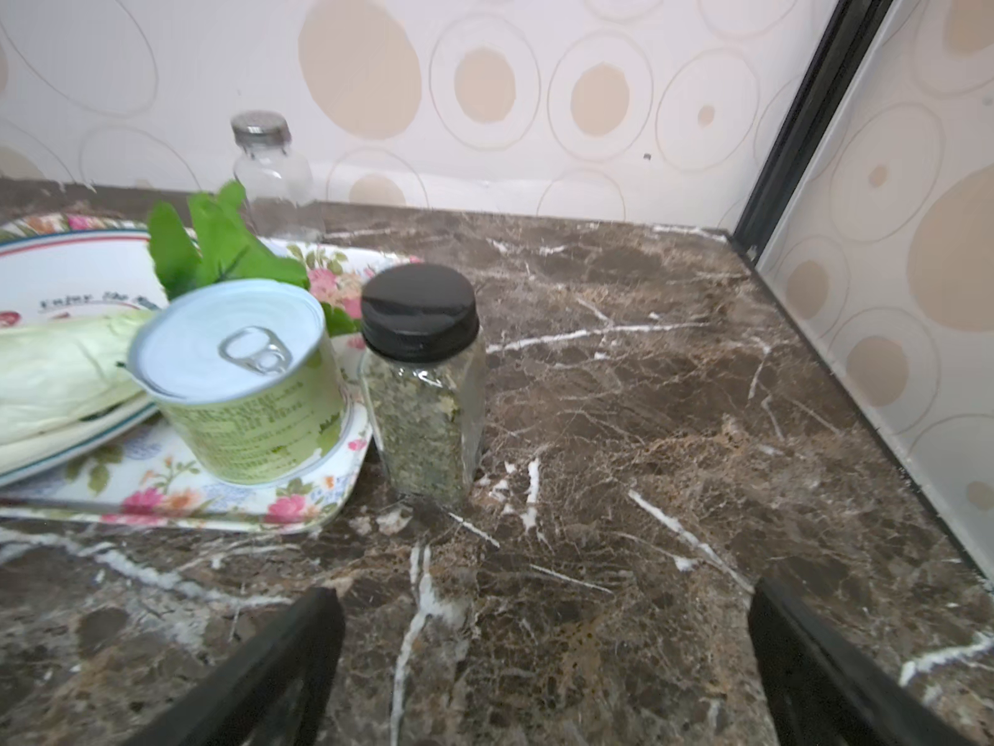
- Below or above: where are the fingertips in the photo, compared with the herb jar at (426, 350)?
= Below.
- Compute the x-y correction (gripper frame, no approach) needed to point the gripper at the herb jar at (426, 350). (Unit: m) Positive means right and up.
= (-0.04, +0.03)
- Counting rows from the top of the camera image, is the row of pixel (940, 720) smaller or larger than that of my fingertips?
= Larger.
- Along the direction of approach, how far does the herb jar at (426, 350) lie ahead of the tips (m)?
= 0.07
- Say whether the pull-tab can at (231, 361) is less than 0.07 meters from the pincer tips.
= No.
